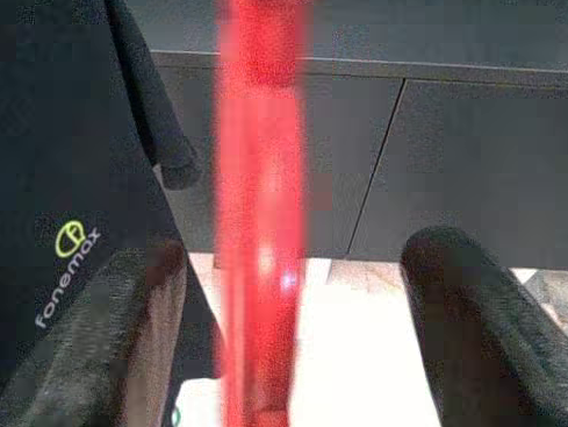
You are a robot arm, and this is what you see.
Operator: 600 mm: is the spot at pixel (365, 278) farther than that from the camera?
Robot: yes
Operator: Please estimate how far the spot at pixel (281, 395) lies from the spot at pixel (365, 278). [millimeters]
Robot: My estimate is 870 mm.
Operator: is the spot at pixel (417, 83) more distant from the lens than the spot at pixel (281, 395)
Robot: yes
